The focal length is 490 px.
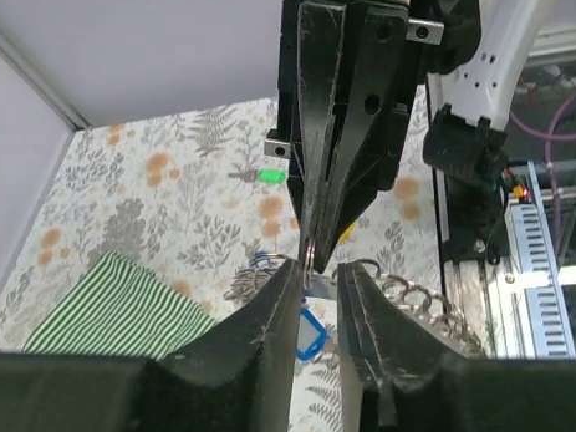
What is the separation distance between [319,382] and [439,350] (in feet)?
1.70

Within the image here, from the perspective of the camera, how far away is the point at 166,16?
0.83 meters

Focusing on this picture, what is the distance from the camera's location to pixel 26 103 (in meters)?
0.95

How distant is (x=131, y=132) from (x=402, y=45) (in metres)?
0.82

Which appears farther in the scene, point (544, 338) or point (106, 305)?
point (106, 305)

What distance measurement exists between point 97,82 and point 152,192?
287 mm

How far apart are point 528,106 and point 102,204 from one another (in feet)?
2.36

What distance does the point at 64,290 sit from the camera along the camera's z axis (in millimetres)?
783

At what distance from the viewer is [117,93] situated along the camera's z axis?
3.228 ft

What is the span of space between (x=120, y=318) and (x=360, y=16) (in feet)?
1.96

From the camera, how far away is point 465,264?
1.913 ft

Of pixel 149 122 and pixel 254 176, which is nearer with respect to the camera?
pixel 254 176

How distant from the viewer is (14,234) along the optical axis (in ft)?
2.96

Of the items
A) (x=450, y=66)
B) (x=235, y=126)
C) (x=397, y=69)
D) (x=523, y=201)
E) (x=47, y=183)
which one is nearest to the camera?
(x=397, y=69)

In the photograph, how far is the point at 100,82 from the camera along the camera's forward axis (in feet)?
3.16

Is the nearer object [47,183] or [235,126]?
[235,126]

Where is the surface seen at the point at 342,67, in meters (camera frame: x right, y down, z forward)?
(0.026, -0.071, 0.229)

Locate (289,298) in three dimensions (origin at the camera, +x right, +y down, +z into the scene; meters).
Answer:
(0.000, 0.019, 0.113)

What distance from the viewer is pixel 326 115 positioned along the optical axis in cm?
22.5

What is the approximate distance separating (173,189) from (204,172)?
0.06 metres

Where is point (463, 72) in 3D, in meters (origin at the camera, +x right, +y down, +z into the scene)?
(0.191, -0.156, 0.509)

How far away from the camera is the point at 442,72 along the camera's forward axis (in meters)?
0.35

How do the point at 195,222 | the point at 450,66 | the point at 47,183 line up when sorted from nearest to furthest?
the point at 450,66 → the point at 195,222 → the point at 47,183
